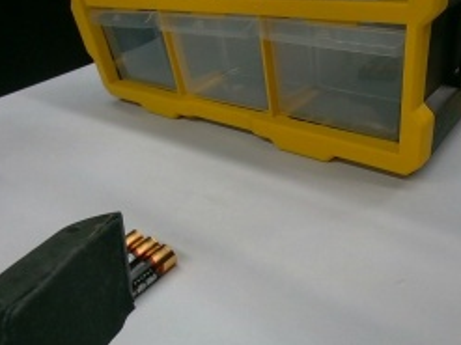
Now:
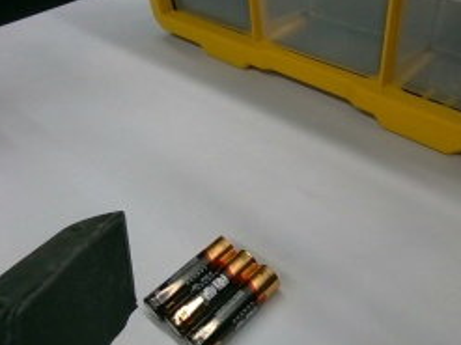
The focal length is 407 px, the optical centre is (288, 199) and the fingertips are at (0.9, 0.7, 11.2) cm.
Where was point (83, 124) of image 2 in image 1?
[38, 171]
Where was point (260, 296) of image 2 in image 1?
[159, 267]
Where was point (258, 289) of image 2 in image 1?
[157, 262]
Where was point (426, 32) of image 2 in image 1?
[309, 75]
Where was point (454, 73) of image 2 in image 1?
[331, 102]
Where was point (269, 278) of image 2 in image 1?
[167, 254]
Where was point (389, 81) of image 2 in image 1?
[278, 111]
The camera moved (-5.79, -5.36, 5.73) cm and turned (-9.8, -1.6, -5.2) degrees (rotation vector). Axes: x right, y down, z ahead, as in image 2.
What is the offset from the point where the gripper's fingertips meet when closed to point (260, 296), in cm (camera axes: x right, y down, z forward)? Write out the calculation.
Same point in image 1: (159, 267)
Lens distortion: small
With the camera's turn undone = (159, 267) rotated by (9.8, 1.6, 5.2) degrees = (170, 185)
Shift in y = 185 - 296 = -111 px
Pixels from centre = 185 - 199 = -14 px
Depth = (focal length · move down - pixels from centre · move ahead) / shift = (407 · (-5.36) - (-14) · 5.73) / (-111) = (-2181.52 - (-80.22)) / (-111) = -2101.3 / (-111) = 18.9 cm
Right of the camera = (x - centre x) · depth / focal length = (260 - 288) · 18.9 / 407 = -1.3 cm
Down from the camera = (y - centre y) · depth / focal length = (296 - 199) · 18.9 / 407 = 4.5 cm
From the fingertips = (right, down, depth) - fingertips = (-1.3, 4.5, 18.9) - (0.9, 0.7, 11.2) = (-2.2, 3.8, 7.7) cm
Between the fingers? no
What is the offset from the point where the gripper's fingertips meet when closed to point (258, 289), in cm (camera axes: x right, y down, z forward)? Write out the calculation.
Same point in image 1: (157, 262)
Lens distortion: small
With the camera's turn undone = (157, 262) rotated by (9.8, 1.6, 5.2) degrees = (169, 180)
Shift in y = 180 - 289 = -109 px
Pixels from centre = 180 - 199 = -19 px
Depth = (focal length · move down - pixels from centre · move ahead) / shift = (407 · (-5.36) - (-19) · 5.73) / (-109) = (-2181.52 - (-108.87)) / (-109) = -2072.65 / (-109) = 19.0 cm
Right of the camera = (x - centre x) · depth / focal length = (258 - 288) · 19.0 / 407 = -1.4 cm
Down from the camera = (y - centre y) · depth / focal length = (289 - 199) · 19.0 / 407 = 4.2 cm
From the fingertips = (right, down, depth) - fingertips = (-1.4, 4.2, 19.0) - (0.9, 0.7, 11.2) = (-2.3, 3.5, 7.8) cm
Between the fingers? no
